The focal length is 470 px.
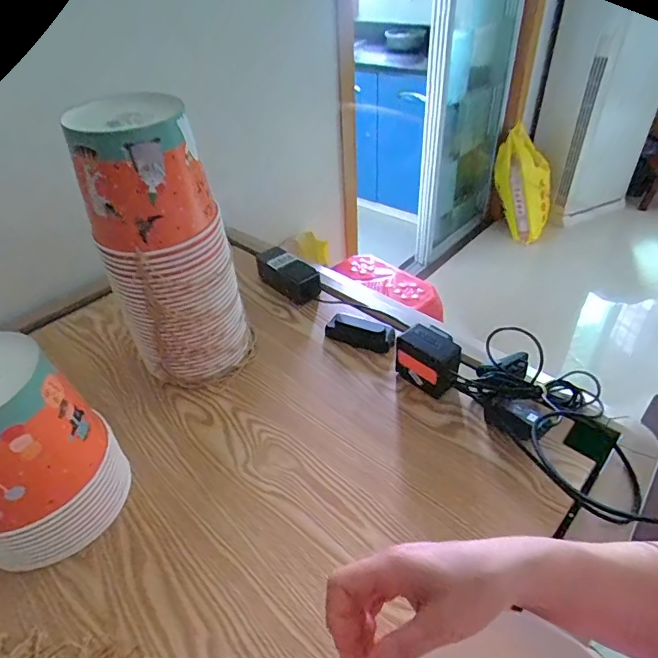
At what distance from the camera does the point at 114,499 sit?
0.54 m

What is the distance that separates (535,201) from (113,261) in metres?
2.25

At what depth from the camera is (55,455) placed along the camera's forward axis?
0.45 m

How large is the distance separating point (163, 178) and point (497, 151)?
8.270 ft

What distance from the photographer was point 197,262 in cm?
60.0

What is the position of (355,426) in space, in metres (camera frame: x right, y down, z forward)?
(0.035, 0.130, 0.622)

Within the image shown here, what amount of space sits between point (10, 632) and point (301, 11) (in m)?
1.38

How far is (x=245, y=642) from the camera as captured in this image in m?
0.43

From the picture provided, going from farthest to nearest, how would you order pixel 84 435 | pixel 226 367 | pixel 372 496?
pixel 226 367 > pixel 372 496 > pixel 84 435

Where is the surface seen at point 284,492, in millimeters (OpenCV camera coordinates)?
(-52, 191, 549)

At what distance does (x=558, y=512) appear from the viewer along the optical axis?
0.51 metres

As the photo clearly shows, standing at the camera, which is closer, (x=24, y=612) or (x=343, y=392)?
(x=24, y=612)

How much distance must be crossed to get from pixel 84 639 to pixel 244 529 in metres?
0.17

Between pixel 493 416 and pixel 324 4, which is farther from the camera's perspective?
pixel 324 4

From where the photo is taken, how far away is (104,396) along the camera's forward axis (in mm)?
688

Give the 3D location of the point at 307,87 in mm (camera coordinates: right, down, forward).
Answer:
(-60, -685, 1330)

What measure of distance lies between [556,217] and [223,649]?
2.44 meters

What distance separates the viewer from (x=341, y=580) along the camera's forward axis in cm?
30.4

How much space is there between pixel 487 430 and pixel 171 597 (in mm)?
404

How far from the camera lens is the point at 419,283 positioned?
116.2 cm

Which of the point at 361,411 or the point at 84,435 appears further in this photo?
the point at 361,411

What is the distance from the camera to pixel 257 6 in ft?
4.17

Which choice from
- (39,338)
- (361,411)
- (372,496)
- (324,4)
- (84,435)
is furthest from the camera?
(324,4)
